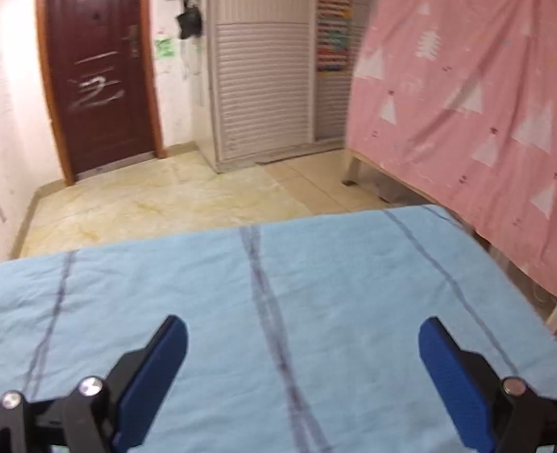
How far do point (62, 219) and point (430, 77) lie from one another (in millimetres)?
2350

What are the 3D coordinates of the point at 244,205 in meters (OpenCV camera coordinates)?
(-0.201, -0.126, 1.854)

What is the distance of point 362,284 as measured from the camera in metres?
0.269

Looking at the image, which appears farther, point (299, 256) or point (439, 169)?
point (439, 169)

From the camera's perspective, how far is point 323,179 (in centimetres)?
212.0

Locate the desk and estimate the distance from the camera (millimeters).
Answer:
(214, 306), 251 millimeters

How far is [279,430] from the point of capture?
0.164 m

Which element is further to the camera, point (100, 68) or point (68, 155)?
point (68, 155)

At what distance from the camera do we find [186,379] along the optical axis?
19.4 centimetres

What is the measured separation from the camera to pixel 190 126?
2553 millimetres

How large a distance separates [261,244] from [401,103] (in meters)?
1.464

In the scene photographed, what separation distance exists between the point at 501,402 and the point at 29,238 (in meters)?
2.332

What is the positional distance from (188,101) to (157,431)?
102.87 inches

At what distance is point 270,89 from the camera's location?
6.766 ft

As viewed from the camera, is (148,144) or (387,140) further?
(148,144)

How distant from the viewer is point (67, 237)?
163.8cm

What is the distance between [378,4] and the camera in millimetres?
1422

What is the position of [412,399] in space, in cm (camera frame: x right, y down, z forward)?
(8.7, 11.4, 17.4)
